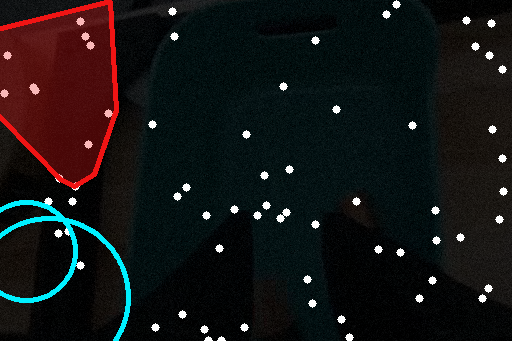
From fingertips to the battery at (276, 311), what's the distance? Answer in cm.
~9.0 centimeters
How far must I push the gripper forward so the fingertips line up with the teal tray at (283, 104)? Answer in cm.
~11.9 centimeters
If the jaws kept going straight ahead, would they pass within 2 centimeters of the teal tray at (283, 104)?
yes
